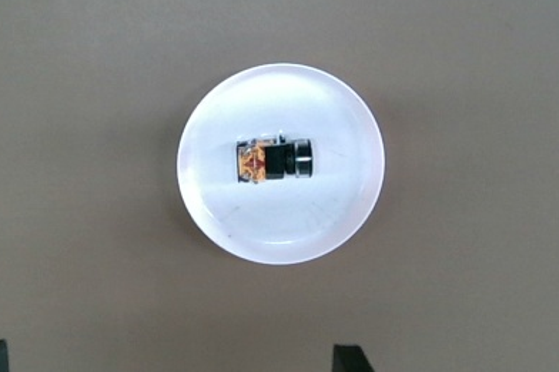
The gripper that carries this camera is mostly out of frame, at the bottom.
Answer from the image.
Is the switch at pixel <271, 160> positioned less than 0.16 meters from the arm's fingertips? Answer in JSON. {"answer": false}
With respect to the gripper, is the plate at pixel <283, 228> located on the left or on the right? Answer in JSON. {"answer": "right"}
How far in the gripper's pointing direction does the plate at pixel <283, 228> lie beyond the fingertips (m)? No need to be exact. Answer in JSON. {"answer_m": 0.35}
